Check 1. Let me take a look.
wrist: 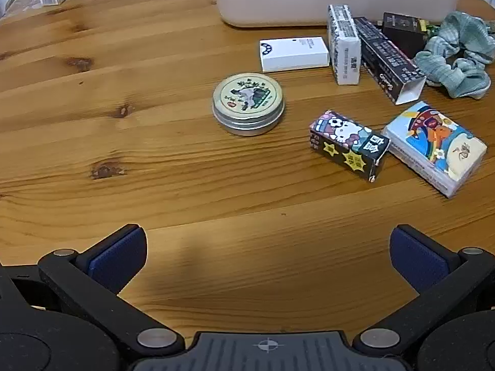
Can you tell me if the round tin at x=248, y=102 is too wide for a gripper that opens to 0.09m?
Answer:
no
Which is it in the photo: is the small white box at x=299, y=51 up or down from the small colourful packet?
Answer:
up
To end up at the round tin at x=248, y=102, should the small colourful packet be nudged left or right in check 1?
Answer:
left
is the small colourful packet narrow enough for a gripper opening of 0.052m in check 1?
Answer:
yes
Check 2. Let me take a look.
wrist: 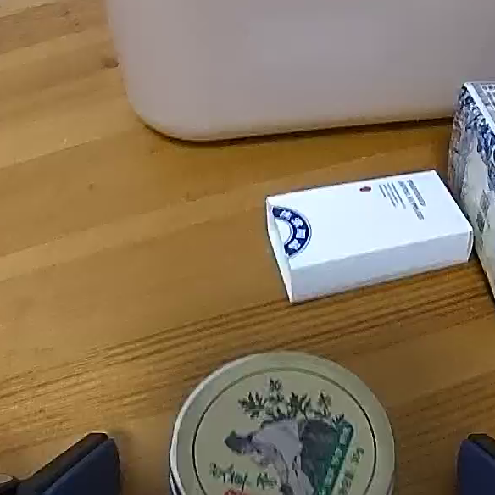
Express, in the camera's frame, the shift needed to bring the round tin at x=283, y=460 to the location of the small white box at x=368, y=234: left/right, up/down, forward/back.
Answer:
0.025m right, 0.056m up, 0.049m forward
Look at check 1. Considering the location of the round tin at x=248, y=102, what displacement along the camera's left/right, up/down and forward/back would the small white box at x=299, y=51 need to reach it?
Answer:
0.042m left, 0.050m down, 0.054m back
